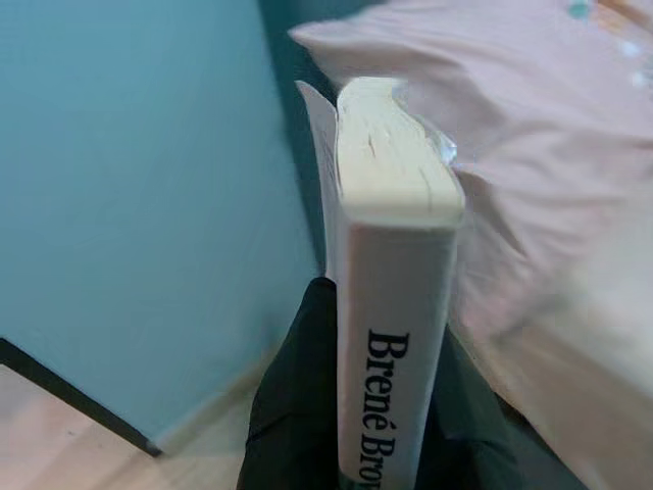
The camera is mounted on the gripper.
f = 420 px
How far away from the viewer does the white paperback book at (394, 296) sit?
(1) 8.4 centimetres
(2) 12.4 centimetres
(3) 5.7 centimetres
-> 3
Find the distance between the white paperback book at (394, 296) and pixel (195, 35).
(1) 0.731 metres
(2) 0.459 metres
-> 2
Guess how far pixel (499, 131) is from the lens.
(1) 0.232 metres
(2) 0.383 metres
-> 2
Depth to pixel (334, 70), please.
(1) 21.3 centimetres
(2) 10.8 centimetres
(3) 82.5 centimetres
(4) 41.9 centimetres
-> 4
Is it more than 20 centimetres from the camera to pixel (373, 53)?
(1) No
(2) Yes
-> 2
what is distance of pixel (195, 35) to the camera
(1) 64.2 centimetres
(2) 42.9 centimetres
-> 2
